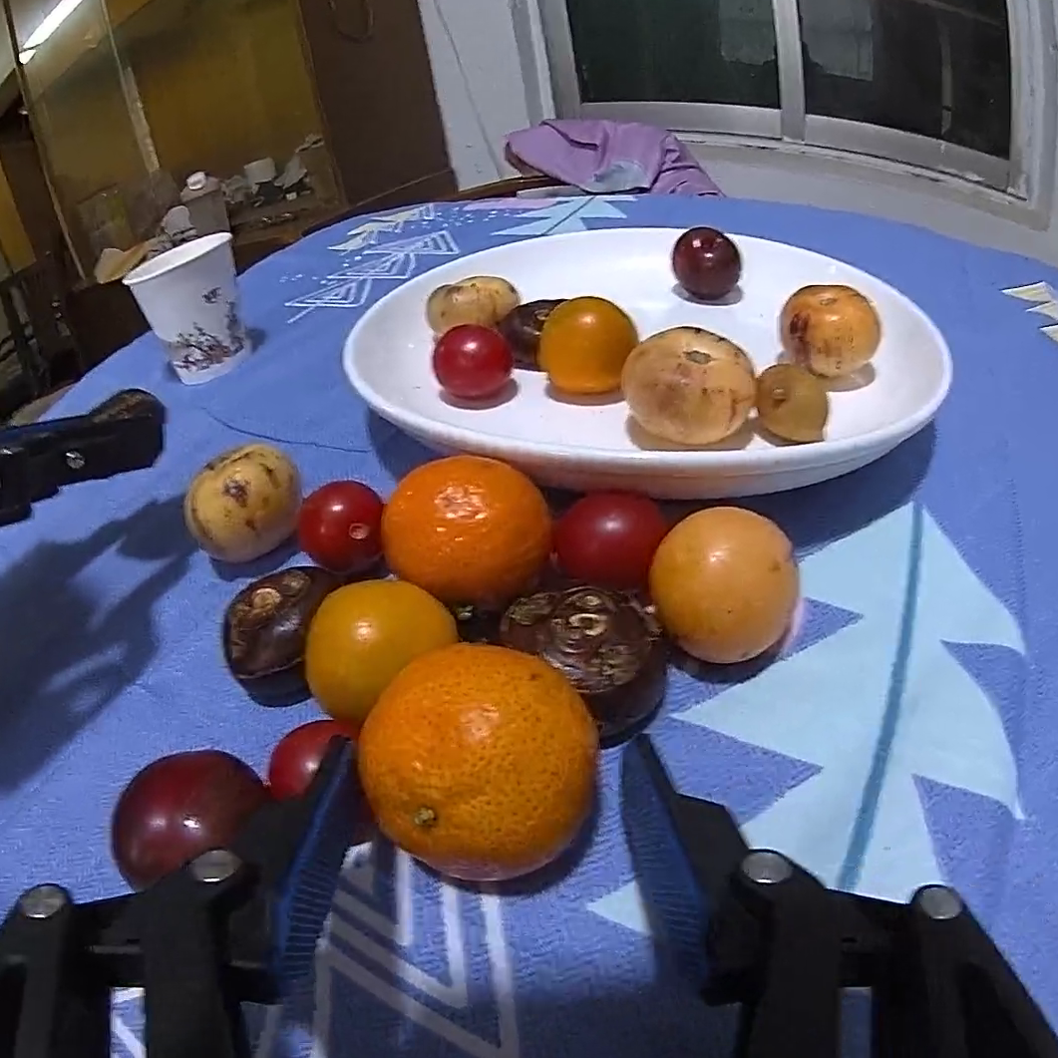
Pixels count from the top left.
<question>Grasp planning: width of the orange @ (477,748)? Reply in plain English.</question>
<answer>Measured across, the orange @ (477,748) comes to 0.045 meters.</answer>
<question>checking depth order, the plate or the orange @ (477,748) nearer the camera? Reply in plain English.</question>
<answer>Between the plate and the orange @ (477,748), the lens is nearest to the orange.</answer>
